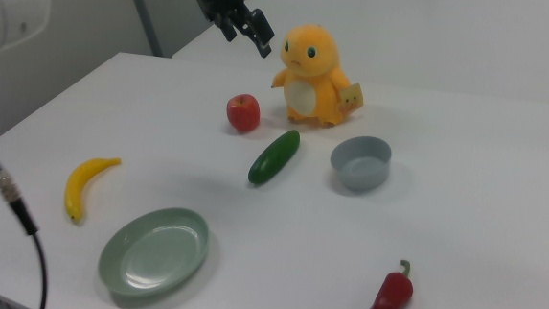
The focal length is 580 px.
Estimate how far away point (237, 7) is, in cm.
93.6
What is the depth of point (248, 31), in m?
0.970
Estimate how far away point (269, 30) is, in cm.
96.0
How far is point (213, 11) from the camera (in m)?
0.933
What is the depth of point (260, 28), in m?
0.944
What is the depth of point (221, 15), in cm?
97.9
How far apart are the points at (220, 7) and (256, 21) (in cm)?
6.0
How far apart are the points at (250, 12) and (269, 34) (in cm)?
5.1
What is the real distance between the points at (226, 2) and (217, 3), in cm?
1.5
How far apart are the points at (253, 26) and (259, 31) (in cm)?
1.4
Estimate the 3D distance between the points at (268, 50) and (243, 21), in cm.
7.3
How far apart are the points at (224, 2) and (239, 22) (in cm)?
5.5
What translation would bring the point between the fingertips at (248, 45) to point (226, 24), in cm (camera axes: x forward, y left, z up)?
0.0, 4.0, 3.8
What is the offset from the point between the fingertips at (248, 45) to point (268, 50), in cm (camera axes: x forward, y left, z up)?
-3.9, -3.9, -1.2
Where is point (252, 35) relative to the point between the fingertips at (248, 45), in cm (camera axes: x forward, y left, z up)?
-7.2, -1.4, 0.8
